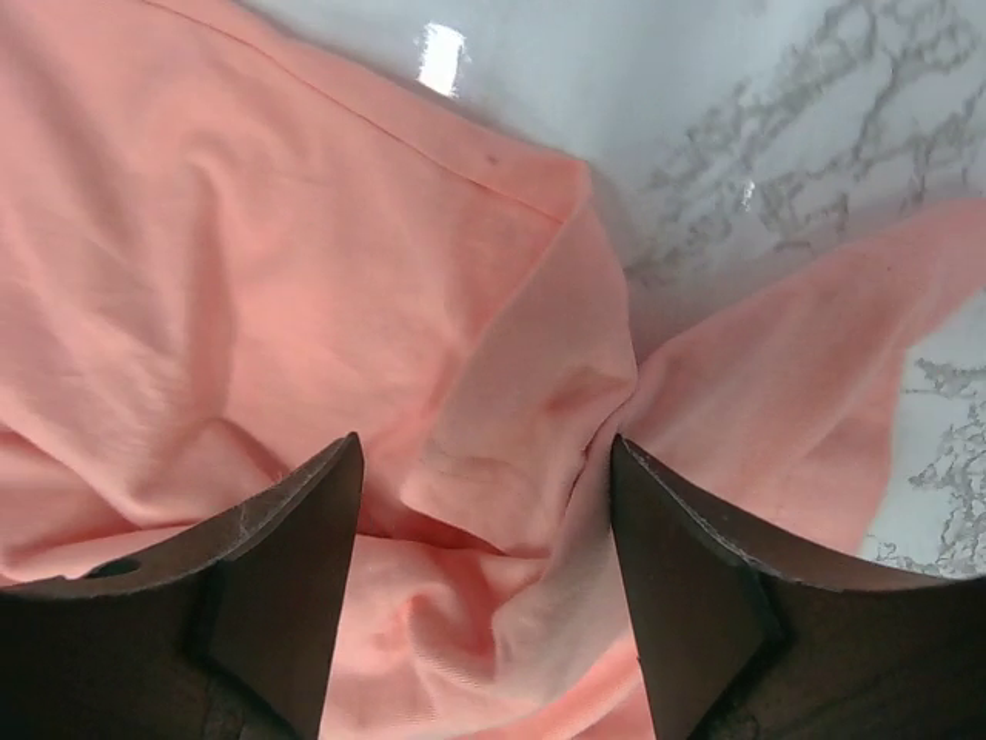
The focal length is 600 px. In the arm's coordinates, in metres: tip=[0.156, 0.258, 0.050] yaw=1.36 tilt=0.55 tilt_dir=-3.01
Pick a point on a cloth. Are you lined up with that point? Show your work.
Cloth: pixel (268, 255)
Going straight down, the gripper lands at: (487, 443)
Offset right in the image: about -0.069 m
Offset up in the image: about 0.042 m
Image right, in the arm's axes = (cos(yaw), sin(yaw)) = (cos(1.36), sin(1.36)) = (0.209, 0.978)
Image up, in the arm's axes = (-sin(yaw), cos(yaw)) = (-0.978, 0.209)
Move = offset right * image right + offset up * image up = -0.069 * (0.209, 0.978) + 0.042 * (-0.978, 0.209) = (-0.055, -0.059) m
Goal = tip + move = (0.156, 0.258) + (-0.055, -0.059) = (0.101, 0.199) m
Distance to move = sqrt((-0.055)^2 + (-0.059)^2) = 0.081 m
Lined up (within 0.02 m)? 0.081 >= 0.02, so no
